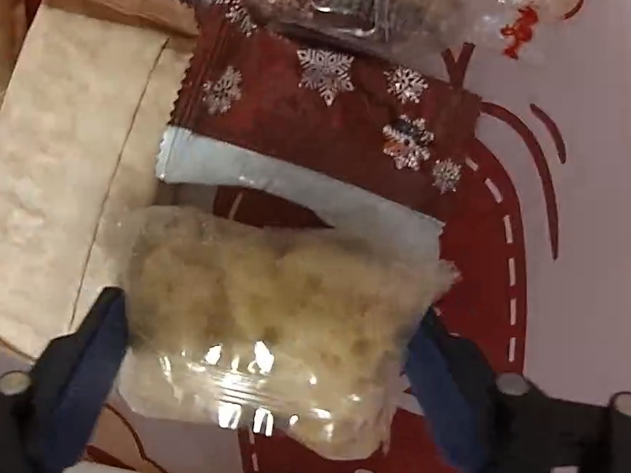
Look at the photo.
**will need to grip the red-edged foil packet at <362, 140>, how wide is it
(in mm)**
41 millimeters.

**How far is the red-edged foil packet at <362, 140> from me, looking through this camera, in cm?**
11.1 centimeters.

